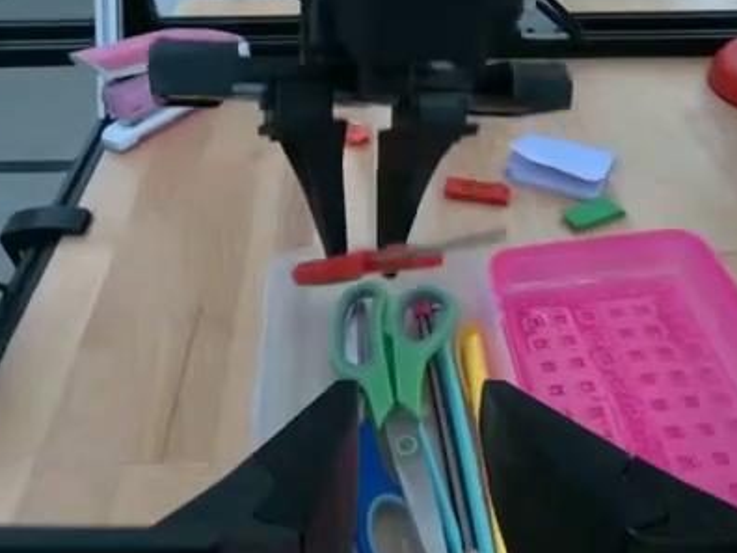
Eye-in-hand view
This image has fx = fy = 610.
To grasp the small red eraser at (462,190), the jaws have to slide right.
Ignoring sideways offset, the small red eraser at (462,190) is ahead of the fingertips along the gripper's axis by 36.5 centimetres.
To reach the yellow pen at (471,349), the hand has to go right.
The fingertips would draw even with the yellow pen at (471,349) after a forward move of 21.4 centimetres.
